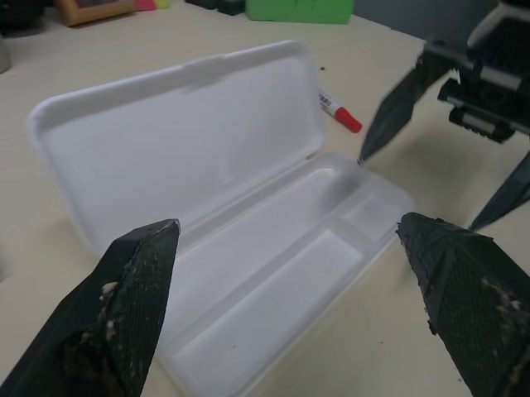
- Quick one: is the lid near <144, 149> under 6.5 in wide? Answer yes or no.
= yes
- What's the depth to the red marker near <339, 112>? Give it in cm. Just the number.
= 32.9
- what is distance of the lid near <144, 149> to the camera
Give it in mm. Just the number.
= 178
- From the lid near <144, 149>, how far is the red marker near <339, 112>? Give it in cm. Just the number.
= 21.5
